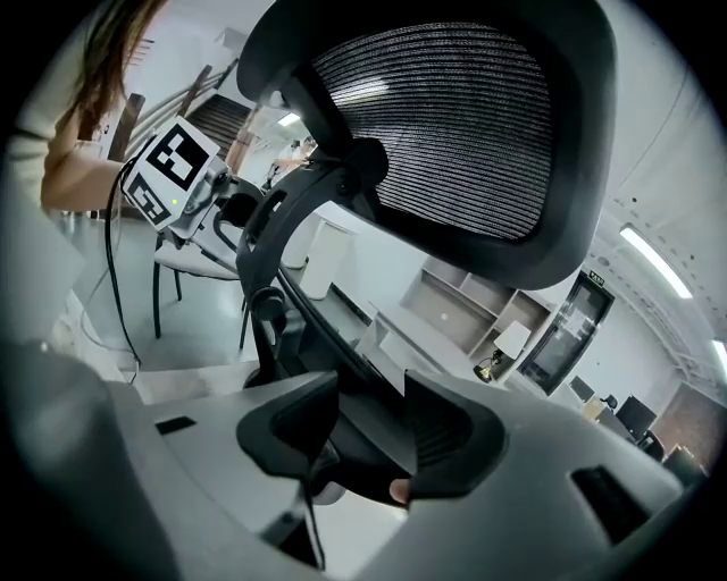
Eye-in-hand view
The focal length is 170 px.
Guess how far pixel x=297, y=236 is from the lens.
The depth is 185 centimetres.
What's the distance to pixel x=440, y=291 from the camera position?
It's roughly 123 centimetres from the lens.
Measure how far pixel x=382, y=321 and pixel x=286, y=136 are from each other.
About 582 centimetres apart.
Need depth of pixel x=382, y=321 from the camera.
I'd say 107 centimetres.
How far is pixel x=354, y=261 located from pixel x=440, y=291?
Roughly 92 centimetres in a straight line.
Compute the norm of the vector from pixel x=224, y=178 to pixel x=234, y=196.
I get 3 centimetres.
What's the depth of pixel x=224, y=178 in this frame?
15 centimetres, roughly.
